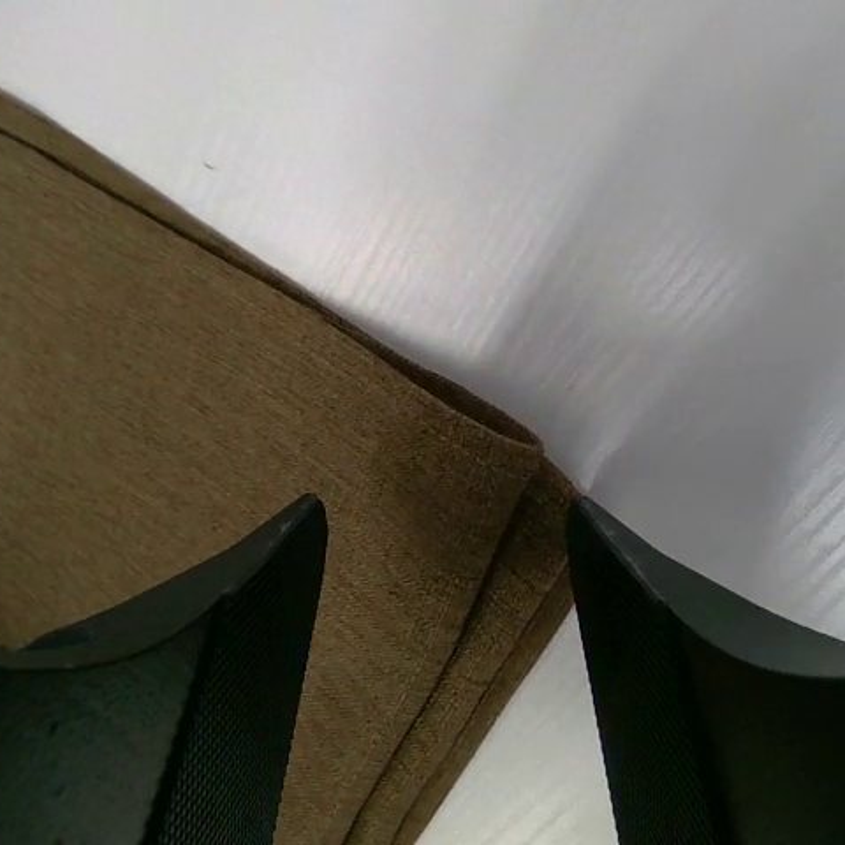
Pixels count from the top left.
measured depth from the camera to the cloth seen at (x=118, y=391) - 7.9 inches
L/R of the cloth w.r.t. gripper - Left
